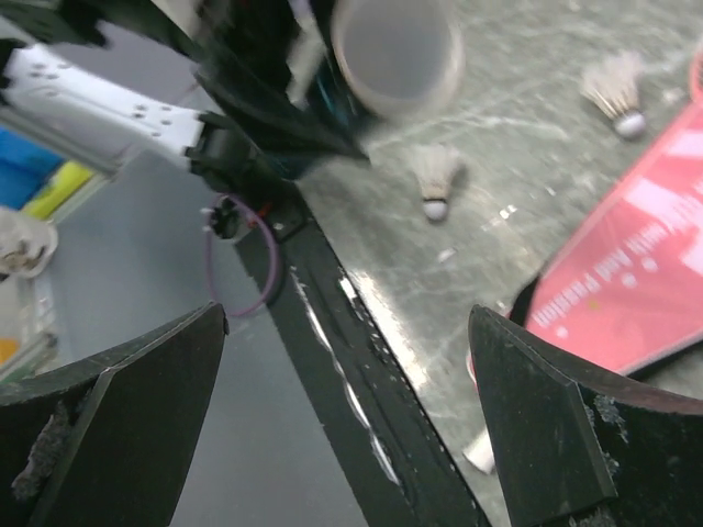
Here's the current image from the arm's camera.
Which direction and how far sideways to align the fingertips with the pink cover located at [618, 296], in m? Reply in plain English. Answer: Estimate: 0.246 m to the right.
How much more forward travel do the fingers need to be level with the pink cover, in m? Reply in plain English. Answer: About 0.151 m.
